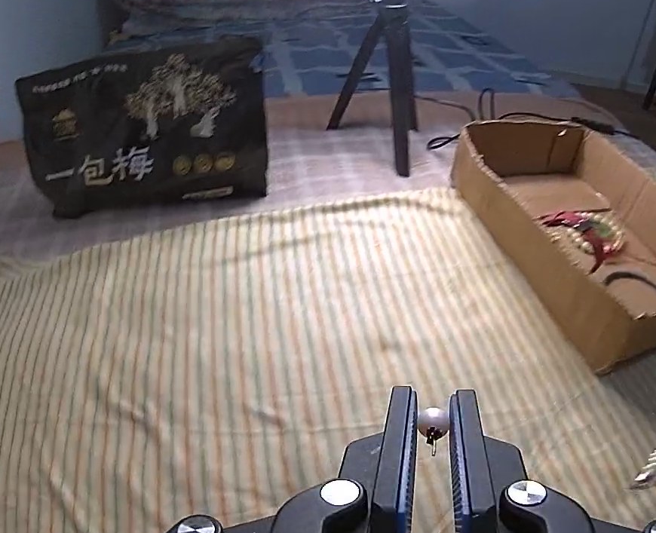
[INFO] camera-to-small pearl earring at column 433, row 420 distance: 12.2 centimetres
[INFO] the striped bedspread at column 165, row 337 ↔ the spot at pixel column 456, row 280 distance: 22.1 centimetres
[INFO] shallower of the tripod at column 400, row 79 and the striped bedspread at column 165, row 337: the striped bedspread
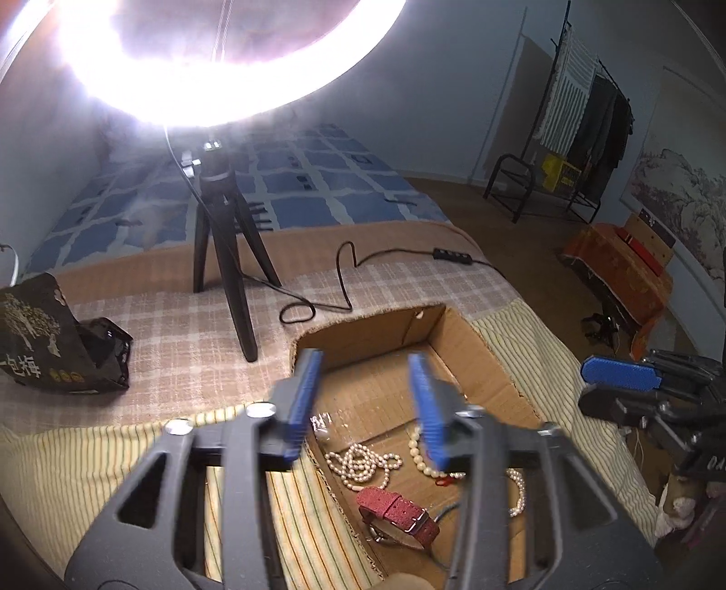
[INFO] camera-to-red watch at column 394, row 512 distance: 13.2 centimetres
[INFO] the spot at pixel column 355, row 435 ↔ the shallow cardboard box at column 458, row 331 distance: 14.3 centimetres
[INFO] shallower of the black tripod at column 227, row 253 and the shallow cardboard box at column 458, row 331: the black tripod
